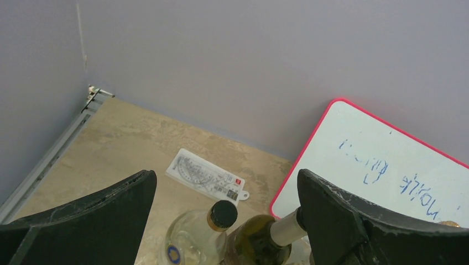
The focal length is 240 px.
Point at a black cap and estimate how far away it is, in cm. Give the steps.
Location: (223, 212)
Opposite edges: (214, 224), (233, 204)
Size in pixels = sqrt((233 - 214)^2 + (224 - 204)^2) = 28 px
True size: about 2.9 cm
Distance = focal length * true size / size in pixels = 240 * 2.9 / 28 = 24.9 cm
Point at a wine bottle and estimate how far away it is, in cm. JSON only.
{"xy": [261, 240], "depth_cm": 29.7}
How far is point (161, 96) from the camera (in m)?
0.575
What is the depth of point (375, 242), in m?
0.065
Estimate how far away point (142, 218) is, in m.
0.128
